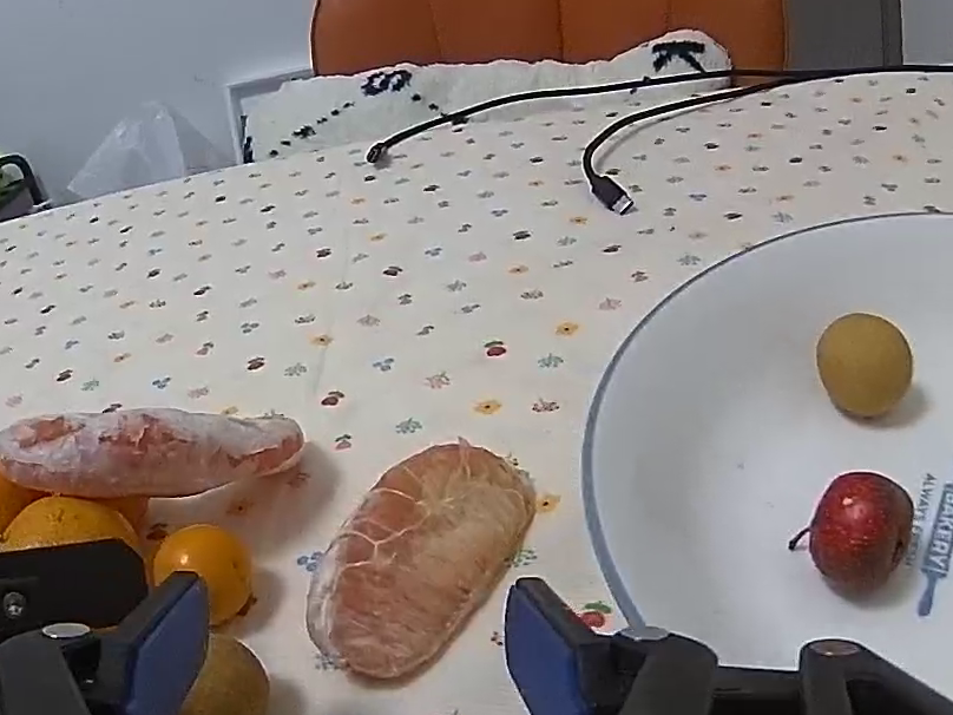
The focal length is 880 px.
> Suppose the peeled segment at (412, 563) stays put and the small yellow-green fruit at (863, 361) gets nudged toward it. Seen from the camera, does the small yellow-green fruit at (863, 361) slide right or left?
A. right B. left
B
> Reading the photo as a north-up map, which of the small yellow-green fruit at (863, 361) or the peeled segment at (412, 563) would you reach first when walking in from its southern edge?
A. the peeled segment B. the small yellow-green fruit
A
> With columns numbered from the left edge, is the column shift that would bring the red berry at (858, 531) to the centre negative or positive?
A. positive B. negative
B
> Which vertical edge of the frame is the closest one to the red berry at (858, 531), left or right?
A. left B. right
B
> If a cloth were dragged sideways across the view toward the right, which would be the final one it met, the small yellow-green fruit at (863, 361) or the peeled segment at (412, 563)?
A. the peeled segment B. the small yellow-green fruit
B
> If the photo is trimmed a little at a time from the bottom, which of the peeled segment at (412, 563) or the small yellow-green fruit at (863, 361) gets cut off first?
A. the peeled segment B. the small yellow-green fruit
A
